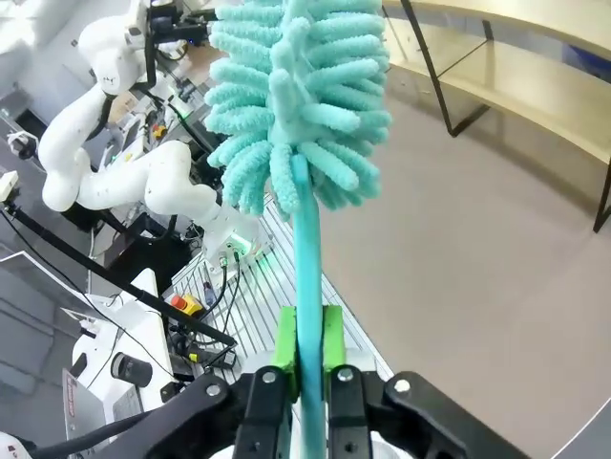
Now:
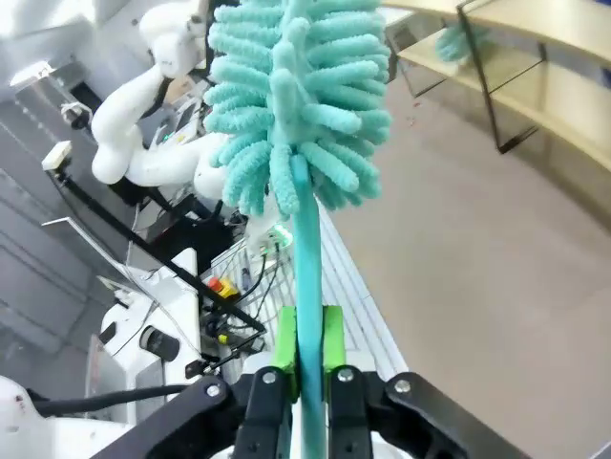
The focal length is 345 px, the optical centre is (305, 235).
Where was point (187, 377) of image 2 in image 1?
[164, 400]
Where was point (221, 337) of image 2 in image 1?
[191, 355]
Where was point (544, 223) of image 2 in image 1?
[506, 200]
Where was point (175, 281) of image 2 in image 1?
[137, 304]
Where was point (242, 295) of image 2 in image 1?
[207, 309]
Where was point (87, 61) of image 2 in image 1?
[30, 88]
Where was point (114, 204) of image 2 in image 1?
[68, 232]
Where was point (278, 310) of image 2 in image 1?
[245, 320]
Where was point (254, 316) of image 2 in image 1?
[222, 329]
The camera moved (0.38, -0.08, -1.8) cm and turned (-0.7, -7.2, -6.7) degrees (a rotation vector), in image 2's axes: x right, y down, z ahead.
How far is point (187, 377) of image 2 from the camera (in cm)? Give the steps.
Same point in image 1: (164, 400)
Lens distortion: too large to triangulate
Depth: about 84.7 cm
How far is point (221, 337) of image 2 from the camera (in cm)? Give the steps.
Same point in image 1: (191, 355)
Lens distortion: too large to triangulate
Depth: about 98.3 cm
